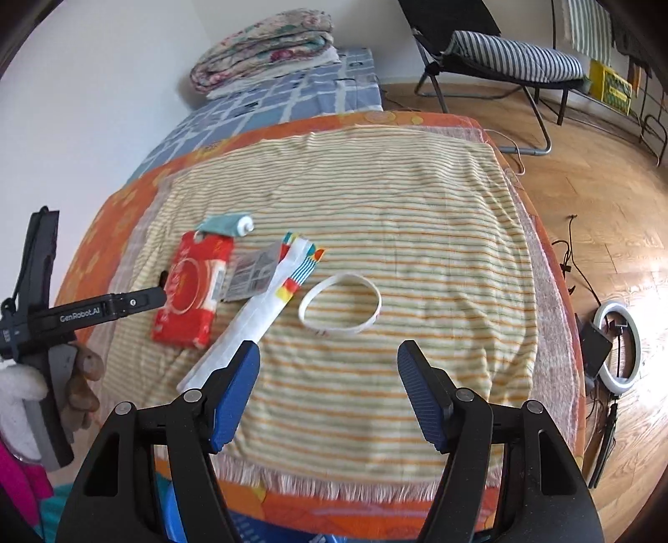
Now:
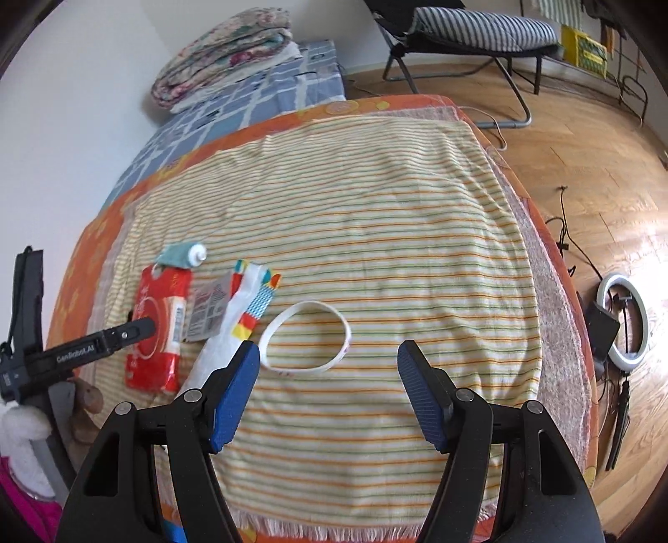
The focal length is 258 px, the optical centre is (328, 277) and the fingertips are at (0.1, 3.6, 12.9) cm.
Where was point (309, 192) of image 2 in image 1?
[350, 186]
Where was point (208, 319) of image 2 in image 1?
[253, 281]
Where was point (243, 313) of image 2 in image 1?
[287, 278]
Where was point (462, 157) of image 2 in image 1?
[483, 174]
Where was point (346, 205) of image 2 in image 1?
[382, 201]
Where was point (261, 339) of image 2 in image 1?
[301, 303]
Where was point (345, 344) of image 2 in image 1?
[376, 312]
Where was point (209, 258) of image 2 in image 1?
[255, 230]
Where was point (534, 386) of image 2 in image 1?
[530, 364]
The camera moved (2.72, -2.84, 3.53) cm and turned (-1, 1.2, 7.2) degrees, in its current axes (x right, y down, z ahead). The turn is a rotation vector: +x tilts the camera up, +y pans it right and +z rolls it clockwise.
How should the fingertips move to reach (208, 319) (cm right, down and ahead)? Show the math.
Match in image 1: (253, 281)
Lens distortion: too large to triangulate
Estimated depth ≈ 20.9 cm
Right of the camera ≈ -10.6 cm
Down from the camera ≈ 3.7 cm
Offset = (right, down, depth) − fingertips = (-10.6, 3.7, 20.9) − (0.1, 3.6, 12.9) = (-10.7, 0.1, 8.0) cm
Would the fingertips close on that exact spot? no
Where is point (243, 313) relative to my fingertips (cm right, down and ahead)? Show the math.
Match in image 1: (287, 278)
Lens distortion: too large to triangulate
Estimated depth ≈ 20.4 cm
Right of the camera ≈ -7.0 cm
Down from the camera ≈ 2.9 cm
Offset = (right, down, depth) − fingertips = (-7.0, 2.9, 20.4) − (0.1, 3.6, 12.9) = (-7.1, -0.7, 7.5) cm
Would the fingertips close on that exact spot? no
